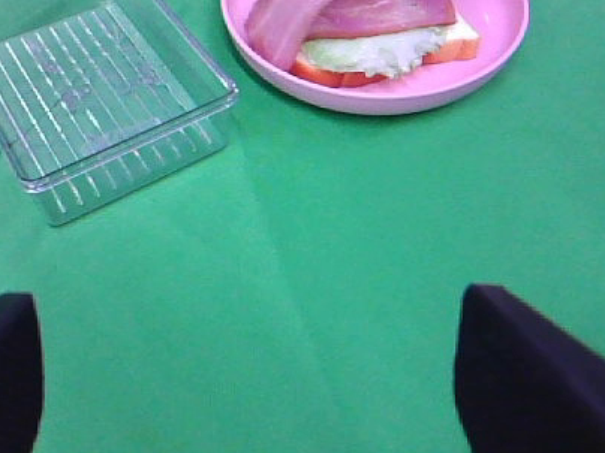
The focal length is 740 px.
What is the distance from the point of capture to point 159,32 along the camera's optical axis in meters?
0.490

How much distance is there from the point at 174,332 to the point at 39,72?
223 millimetres

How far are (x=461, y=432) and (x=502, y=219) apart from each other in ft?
0.428

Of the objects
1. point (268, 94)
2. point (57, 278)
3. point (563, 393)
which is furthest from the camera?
point (268, 94)

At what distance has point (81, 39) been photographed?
20.28 inches

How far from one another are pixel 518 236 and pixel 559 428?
355 millimetres

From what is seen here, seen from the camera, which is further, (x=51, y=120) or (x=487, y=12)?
(x=487, y=12)

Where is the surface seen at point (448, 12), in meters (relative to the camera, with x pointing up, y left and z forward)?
(0.145, -0.099, 0.498)

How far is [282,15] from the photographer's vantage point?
481mm

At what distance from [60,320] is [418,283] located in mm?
193

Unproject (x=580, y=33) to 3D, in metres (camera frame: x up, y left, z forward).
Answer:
(0.139, -0.198, 0.537)

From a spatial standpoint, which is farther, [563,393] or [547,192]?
[547,192]

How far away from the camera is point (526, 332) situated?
10.4cm

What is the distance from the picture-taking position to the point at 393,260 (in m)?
0.422

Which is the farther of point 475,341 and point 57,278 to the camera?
point 57,278

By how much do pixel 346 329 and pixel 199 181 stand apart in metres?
0.127

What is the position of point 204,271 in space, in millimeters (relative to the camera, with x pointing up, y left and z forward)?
(-25, 55, 413)

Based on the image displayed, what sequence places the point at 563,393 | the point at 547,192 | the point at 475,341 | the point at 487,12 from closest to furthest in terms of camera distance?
1. the point at 563,393
2. the point at 475,341
3. the point at 547,192
4. the point at 487,12

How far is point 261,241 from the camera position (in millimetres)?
426

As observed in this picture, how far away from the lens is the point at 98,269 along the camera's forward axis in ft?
1.345

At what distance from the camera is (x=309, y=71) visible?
18.81 inches

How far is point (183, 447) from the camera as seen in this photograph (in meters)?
0.359

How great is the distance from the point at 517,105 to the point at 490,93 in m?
0.019
